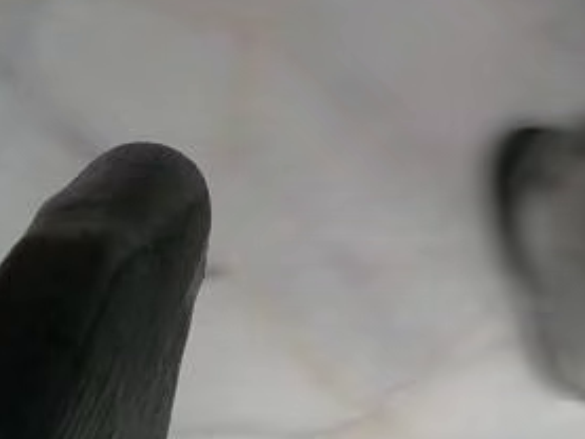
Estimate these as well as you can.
Relative to the camera, the spot at 142,321 sits at a depth of 3.1 inches.
Seen from the camera, the spot at 3,364 lies at a depth of 2.6 inches.
Measured from the camera, the farther of the spot at 151,414 and the spot at 317,304 is the spot at 317,304.
A straight line from the spot at 41,317 to the spot at 62,376 would be 0.2 inches long.
Measured in 3D, the distance from the spot at 142,321 to the spot at 3,364 is 0.6 inches.
The distance from the camera to the spot at 32,271 is 2.9 inches.
From the viewpoint of this photo, the spot at 62,376 is 2.6 inches away.
